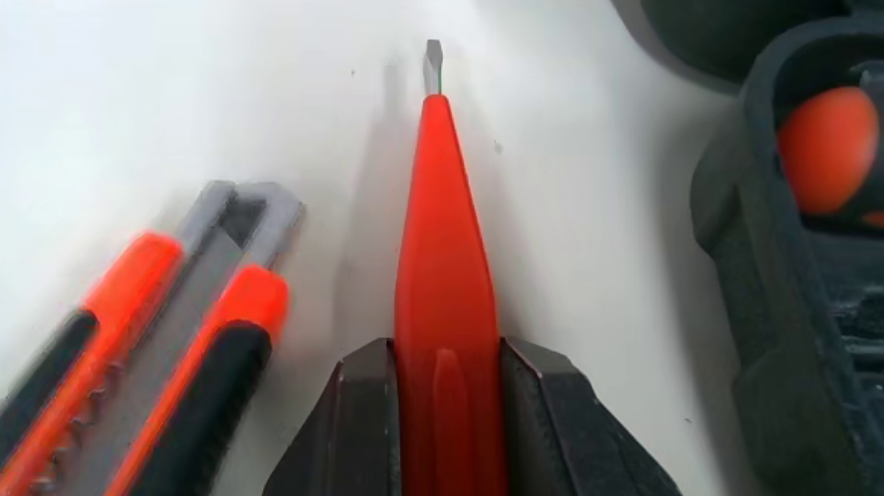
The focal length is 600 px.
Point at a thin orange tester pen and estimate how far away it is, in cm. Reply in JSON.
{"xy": [435, 206], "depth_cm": 10.4}
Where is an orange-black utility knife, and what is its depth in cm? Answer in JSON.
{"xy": [140, 402], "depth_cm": 9.1}
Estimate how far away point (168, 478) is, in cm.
7.8
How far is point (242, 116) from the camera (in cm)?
12.4
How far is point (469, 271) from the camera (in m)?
0.10
